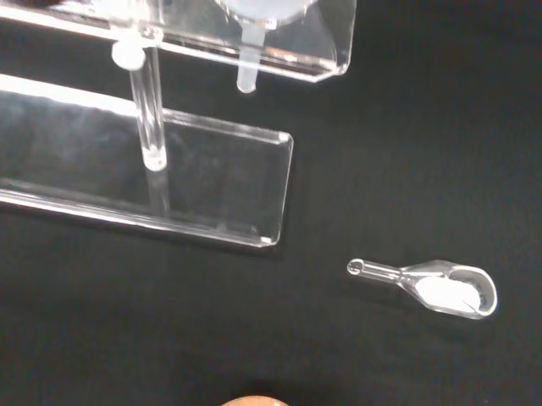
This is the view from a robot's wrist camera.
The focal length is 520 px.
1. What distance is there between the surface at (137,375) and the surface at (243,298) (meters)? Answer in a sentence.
In the real scene, the surface at (137,375) and the surface at (243,298) are separated by 0.082 m, point to point.
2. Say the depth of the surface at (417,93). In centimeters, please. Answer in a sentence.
The z-distance from the camera to the surface at (417,93) is 45.6 cm.
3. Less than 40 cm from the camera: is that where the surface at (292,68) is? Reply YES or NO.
YES
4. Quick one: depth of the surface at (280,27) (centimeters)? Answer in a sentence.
Measured from the camera, the surface at (280,27) is 21.7 cm away.
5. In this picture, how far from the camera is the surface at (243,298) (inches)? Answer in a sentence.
The surface at (243,298) is at a depth of 13.9 in.
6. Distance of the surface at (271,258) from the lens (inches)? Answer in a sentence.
Looking through the camera, the surface at (271,258) is about 14.6 in away.
